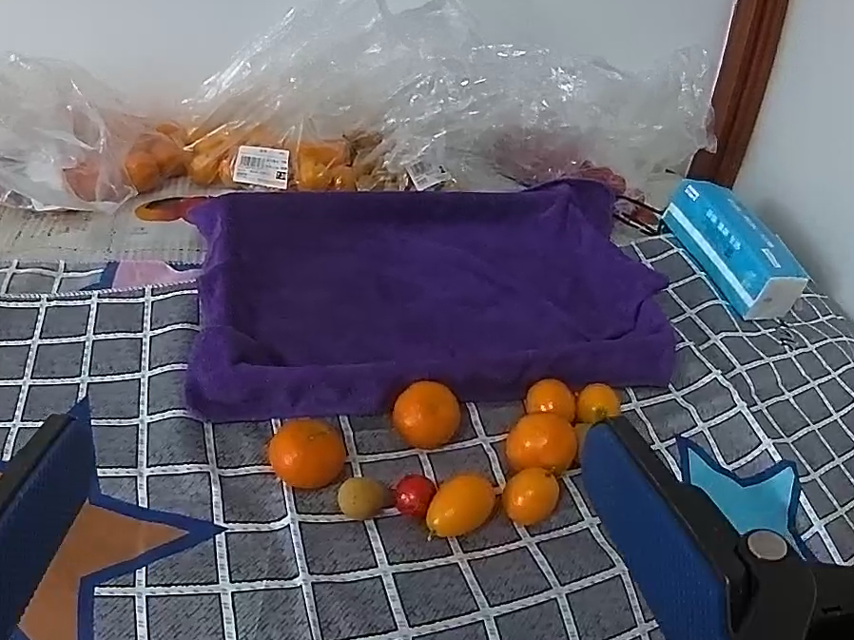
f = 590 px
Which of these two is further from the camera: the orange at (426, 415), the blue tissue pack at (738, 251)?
the blue tissue pack
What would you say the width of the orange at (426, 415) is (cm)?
3.9 cm
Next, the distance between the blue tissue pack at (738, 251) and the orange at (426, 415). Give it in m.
0.363 m
